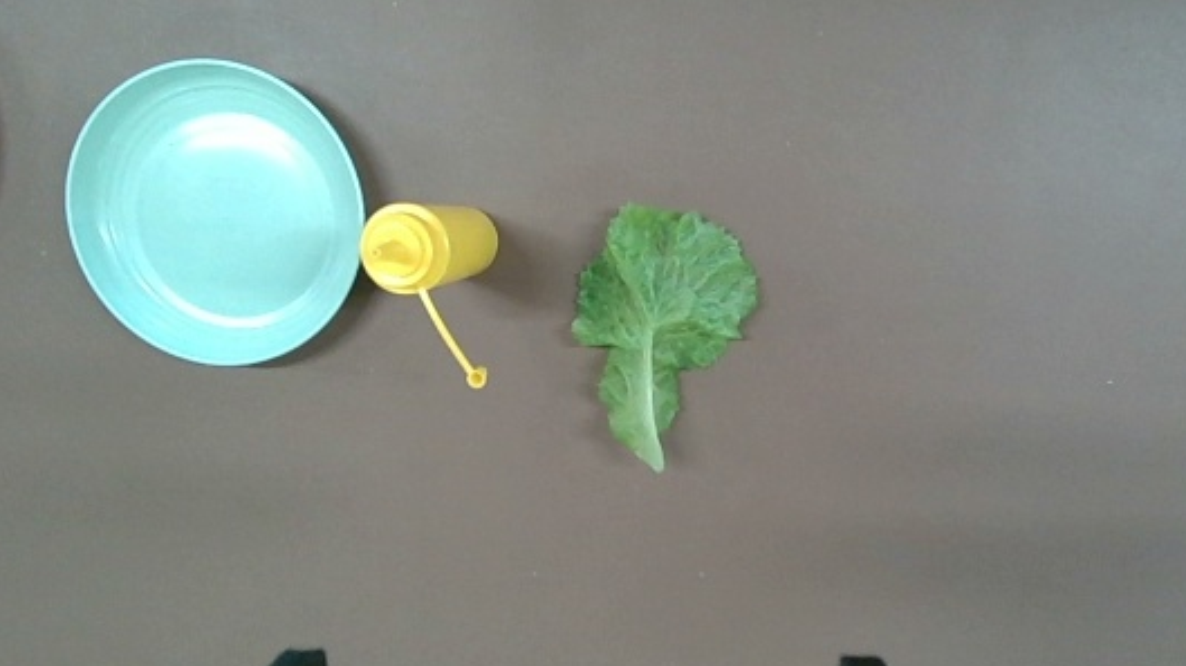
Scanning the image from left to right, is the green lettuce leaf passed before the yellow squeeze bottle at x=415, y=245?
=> no
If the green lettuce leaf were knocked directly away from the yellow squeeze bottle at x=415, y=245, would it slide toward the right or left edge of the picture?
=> right
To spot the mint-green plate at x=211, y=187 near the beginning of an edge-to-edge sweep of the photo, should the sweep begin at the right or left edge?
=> left
